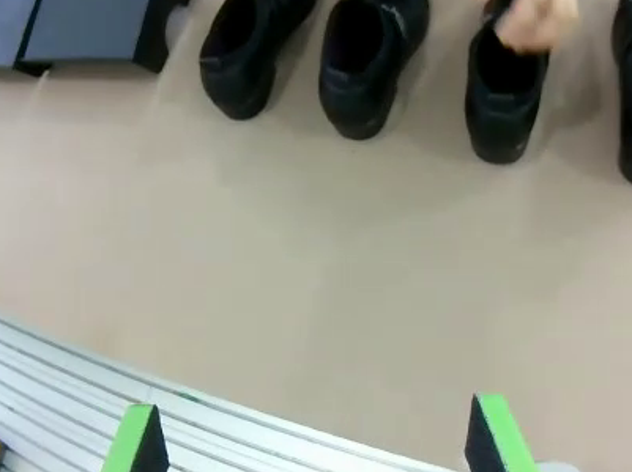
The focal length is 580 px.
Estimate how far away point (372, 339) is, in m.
0.536
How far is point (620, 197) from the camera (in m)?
0.511
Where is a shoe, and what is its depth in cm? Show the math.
Pixel: (375, 29)
Edges: (328, 22), (407, 58)
Span in pixels = sqrt((407 - 328)**2 + (58 - 22)**2) = 87 px
Real span ~ 9.0 cm
Distance = focal length * real span / span in pixels = 580 * 9.0 / 87 = 60.0 cm
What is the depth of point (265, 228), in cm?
60.6
